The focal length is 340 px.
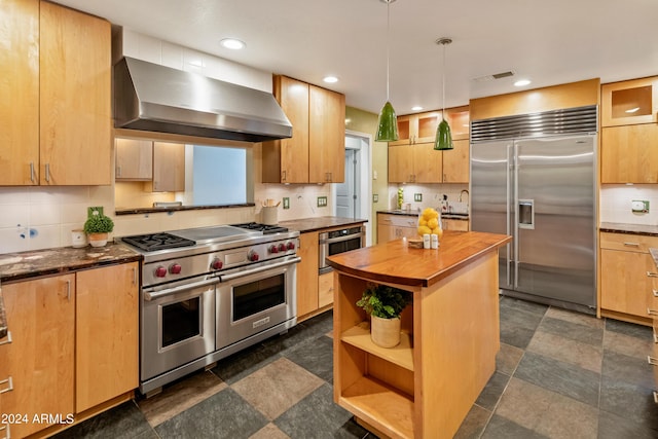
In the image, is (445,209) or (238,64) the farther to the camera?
(445,209)

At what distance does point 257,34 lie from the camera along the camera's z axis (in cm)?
244

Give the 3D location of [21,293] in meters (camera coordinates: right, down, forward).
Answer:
(-1.53, 0.37, 1.67)

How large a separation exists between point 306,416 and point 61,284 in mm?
1555

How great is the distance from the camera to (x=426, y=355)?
1.51 meters

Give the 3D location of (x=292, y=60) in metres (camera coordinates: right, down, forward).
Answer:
(-0.32, -1.39, 2.91)

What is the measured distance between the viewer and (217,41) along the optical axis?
2.55 metres

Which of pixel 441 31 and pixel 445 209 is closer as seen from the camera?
pixel 441 31

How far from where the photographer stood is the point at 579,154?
11.4 ft

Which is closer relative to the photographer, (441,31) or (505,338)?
(441,31)

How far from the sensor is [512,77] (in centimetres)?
339

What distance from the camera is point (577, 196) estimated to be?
11.5ft

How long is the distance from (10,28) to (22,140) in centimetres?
61

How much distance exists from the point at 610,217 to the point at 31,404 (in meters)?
5.18

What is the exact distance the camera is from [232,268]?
2527 mm

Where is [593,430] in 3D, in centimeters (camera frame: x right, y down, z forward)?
(149, 118, 188)

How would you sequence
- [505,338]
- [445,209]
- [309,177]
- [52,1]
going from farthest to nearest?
[445,209]
[309,177]
[505,338]
[52,1]

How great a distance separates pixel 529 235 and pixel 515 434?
2.54 meters

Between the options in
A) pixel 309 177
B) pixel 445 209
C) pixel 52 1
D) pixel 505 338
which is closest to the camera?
pixel 52 1

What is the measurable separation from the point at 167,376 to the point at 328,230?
1.86 meters

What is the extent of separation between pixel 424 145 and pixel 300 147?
7.59 ft

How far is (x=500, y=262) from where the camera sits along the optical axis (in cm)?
407

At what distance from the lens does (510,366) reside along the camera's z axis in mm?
2543
